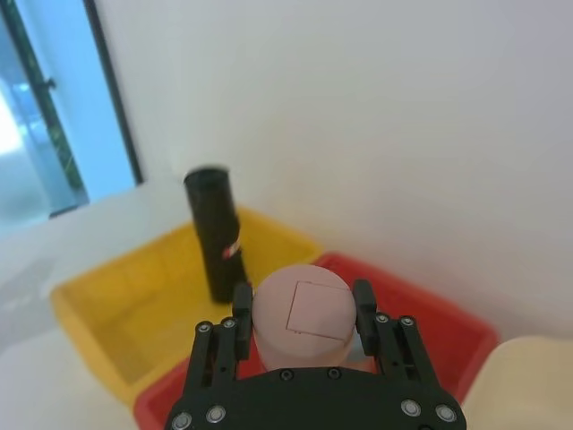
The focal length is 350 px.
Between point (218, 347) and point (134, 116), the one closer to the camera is point (218, 347).
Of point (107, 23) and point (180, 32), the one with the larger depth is point (107, 23).
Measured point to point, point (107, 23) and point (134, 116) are 17 cm apart.
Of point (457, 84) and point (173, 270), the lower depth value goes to point (457, 84).
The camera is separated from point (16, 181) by 163 cm.
